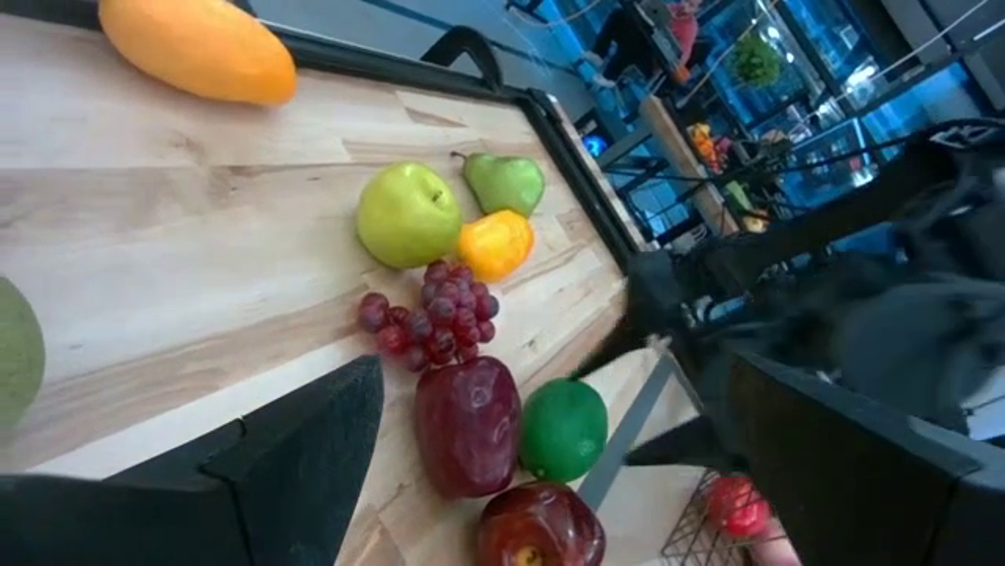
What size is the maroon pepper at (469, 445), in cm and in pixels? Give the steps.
Actual size ≈ 7.9 cm
Edges: (463, 362), (474, 495)
Apparent size = √((474 - 463)² + (495 - 362)²) = 133 px
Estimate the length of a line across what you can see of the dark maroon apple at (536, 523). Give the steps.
Actual size ≈ 7.3 cm
Edges: (479, 523), (600, 523)
Apparent size = 600 - 479 = 121 px
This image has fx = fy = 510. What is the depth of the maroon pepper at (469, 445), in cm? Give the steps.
Depth = focal length · actual size / apparent size = 510 · 7.9 / 133 = 30.3 cm
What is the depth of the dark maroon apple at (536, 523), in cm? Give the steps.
Depth = focal length · actual size / apparent size = 510 · 7.3 / 121 = 30.8 cm
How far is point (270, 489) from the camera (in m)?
0.066
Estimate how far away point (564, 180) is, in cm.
76.9
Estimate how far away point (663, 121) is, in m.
1.894
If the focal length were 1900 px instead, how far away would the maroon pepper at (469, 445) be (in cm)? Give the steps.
Depth = focal length · actual size / apparent size = 1900 · 7.9 / 133 = 112.9 cm
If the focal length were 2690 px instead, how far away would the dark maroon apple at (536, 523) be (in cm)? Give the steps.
Depth = focal length · actual size / apparent size = 2690 · 7.3 / 121 = 162.3 cm
